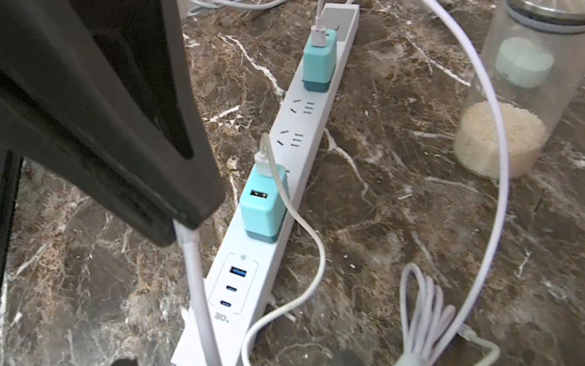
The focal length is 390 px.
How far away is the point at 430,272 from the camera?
1.072ft

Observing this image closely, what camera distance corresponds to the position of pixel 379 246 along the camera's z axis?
34.0cm

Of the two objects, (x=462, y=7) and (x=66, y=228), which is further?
(x=462, y=7)

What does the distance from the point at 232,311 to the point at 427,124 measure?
0.863 ft

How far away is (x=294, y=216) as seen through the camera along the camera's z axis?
13.03 inches

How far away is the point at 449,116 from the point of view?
1.377 feet

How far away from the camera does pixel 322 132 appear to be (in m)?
0.405

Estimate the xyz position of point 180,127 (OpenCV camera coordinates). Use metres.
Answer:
(-0.034, -0.015, 0.112)

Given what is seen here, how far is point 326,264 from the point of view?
1.088 ft

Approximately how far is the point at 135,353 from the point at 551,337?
291mm

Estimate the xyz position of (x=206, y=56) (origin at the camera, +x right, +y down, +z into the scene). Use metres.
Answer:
(-0.117, -0.159, 0.505)

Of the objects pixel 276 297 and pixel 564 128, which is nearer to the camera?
pixel 276 297

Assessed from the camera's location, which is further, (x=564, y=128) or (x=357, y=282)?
(x=564, y=128)

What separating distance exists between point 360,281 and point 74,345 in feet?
0.758

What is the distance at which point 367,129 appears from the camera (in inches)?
16.35

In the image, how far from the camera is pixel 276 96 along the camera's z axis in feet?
1.481

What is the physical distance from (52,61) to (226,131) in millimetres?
351

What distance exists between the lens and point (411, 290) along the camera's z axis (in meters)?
0.318

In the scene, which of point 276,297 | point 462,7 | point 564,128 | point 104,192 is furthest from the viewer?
point 462,7

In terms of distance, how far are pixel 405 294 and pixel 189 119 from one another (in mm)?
249

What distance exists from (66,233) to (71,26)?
33.7 centimetres

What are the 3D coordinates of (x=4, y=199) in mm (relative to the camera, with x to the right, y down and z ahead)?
(-311, 17, 382)

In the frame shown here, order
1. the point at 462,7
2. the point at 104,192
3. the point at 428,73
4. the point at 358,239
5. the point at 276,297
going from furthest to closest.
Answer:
the point at 462,7 → the point at 428,73 → the point at 358,239 → the point at 276,297 → the point at 104,192
